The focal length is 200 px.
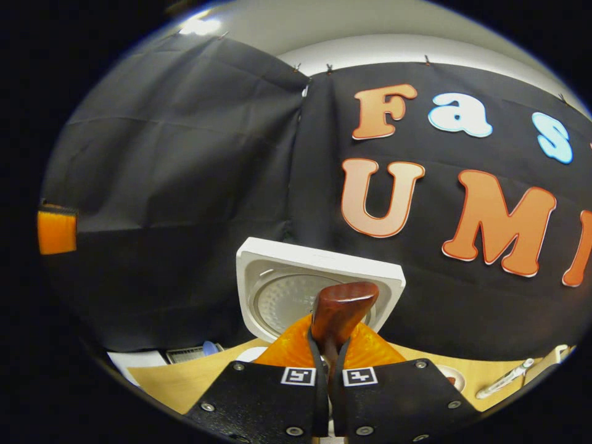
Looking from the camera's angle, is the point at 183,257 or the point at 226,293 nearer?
the point at 183,257

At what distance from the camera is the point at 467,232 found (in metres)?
0.449

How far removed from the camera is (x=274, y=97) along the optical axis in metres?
0.801

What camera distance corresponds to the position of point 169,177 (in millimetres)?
593

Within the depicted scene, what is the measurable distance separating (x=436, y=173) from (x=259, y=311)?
2.236ft

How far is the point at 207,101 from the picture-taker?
1.938 feet

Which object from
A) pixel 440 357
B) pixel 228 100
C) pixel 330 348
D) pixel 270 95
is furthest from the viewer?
pixel 270 95

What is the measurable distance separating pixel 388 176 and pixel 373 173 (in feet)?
0.204

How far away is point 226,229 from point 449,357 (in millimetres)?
1055

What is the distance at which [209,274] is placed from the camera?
798 mm

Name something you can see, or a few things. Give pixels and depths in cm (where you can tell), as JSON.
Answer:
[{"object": "wooden spoon", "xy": [340, 311], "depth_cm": 8.4}, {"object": "table", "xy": [177, 379]}, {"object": "open lid", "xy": [276, 277], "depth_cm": 28.6}]

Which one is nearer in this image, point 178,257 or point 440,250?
point 440,250

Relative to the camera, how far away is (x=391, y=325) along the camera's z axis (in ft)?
2.013

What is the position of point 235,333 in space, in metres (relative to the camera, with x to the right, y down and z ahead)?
(-0.379, 0.720, 0.947)

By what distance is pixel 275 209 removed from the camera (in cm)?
99.2

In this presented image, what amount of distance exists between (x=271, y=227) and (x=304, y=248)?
0.707 meters

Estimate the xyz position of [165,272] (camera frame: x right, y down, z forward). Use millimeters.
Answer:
(-534, 217, 649)

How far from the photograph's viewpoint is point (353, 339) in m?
0.097
